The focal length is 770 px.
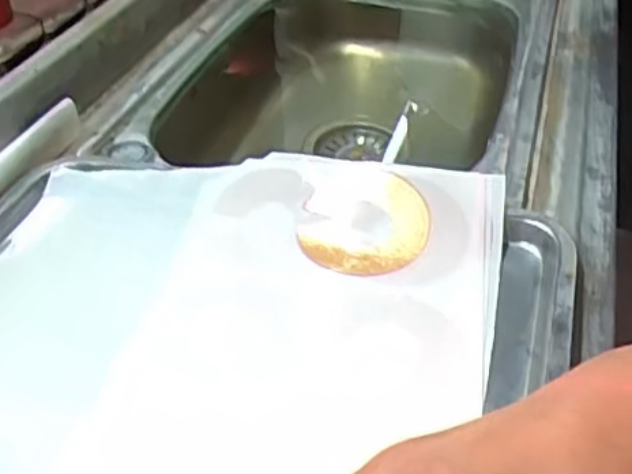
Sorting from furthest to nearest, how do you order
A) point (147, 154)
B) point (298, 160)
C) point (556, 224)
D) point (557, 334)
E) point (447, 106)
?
1. point (447, 106)
2. point (147, 154)
3. point (298, 160)
4. point (556, 224)
5. point (557, 334)

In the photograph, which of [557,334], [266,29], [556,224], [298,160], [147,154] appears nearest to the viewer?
[557,334]

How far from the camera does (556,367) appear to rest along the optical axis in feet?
1.253

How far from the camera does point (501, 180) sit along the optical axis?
50.7 centimetres

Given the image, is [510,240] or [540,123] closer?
[510,240]

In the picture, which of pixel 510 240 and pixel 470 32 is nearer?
pixel 510 240

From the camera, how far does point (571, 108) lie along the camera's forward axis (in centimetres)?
62.4

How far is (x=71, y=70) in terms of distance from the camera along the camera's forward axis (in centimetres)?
72.4

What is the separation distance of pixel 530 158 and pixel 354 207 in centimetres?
15.7

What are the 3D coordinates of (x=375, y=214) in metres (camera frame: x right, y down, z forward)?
(0.039, -0.015, 0.500)

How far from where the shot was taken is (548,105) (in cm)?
63.8

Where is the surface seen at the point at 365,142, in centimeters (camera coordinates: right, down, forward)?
(4.8, -9.2, 74.6)

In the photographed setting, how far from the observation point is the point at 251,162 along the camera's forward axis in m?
0.544

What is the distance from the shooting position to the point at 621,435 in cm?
21.8

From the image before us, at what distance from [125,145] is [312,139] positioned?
20.5 centimetres

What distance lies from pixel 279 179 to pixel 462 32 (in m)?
0.439

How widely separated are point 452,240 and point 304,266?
9.5 cm

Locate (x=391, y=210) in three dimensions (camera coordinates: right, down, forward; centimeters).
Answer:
(4.9, -1.7, 50.1)

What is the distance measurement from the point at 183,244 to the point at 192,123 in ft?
2.035

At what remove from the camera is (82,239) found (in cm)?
52.9

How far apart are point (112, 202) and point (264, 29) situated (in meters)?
0.479

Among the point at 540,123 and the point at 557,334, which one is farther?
the point at 540,123

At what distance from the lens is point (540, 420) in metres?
0.227
